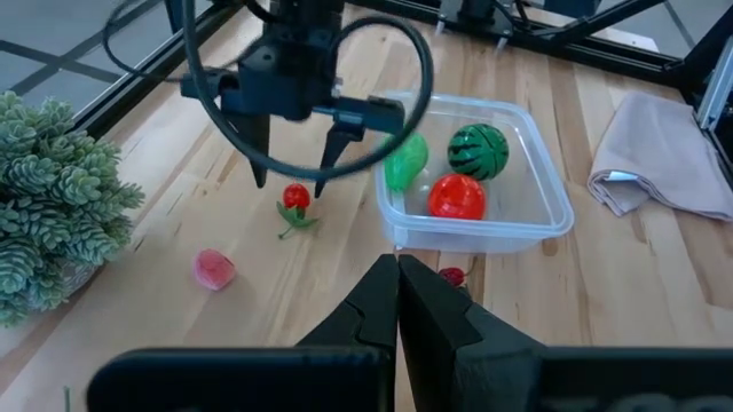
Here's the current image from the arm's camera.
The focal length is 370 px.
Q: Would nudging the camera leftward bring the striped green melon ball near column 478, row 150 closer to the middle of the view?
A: no
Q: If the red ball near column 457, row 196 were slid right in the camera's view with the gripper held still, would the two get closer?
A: no
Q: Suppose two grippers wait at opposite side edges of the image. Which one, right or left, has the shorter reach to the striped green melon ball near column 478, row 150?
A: right
